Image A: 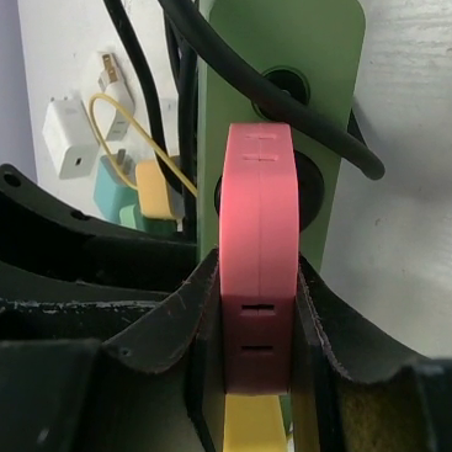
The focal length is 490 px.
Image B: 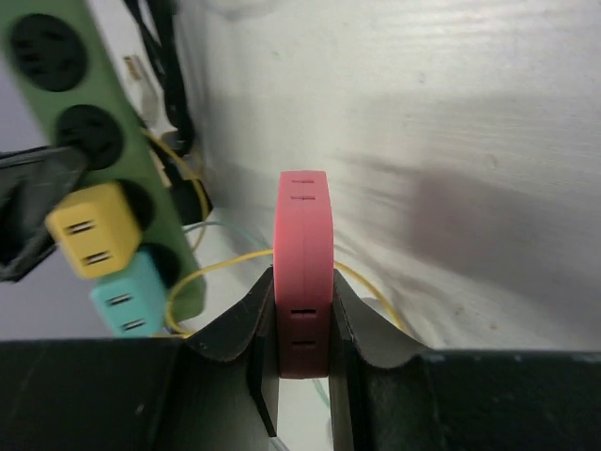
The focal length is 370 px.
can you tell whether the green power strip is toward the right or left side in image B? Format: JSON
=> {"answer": "left"}
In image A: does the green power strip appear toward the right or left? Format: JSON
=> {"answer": "right"}
